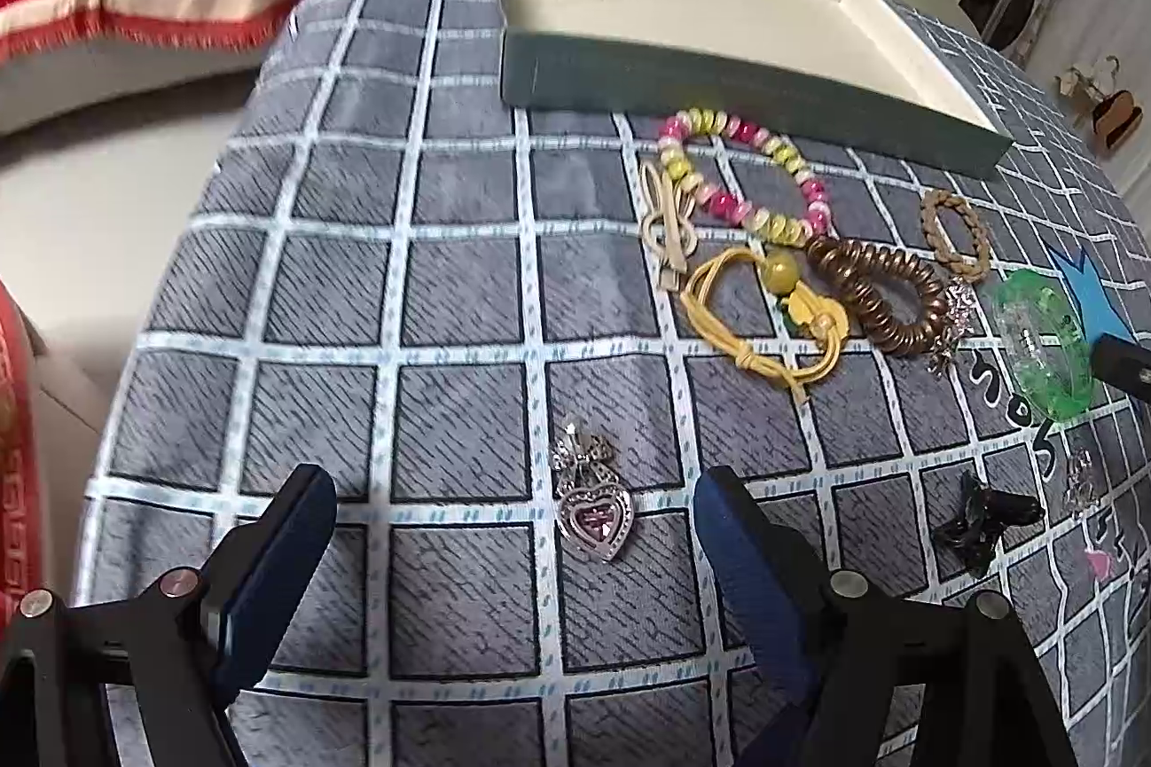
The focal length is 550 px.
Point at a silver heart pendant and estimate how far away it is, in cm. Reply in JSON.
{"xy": [593, 517], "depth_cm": 12.4}
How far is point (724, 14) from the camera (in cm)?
26.7
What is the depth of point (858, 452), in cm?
13.6
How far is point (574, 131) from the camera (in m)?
0.20
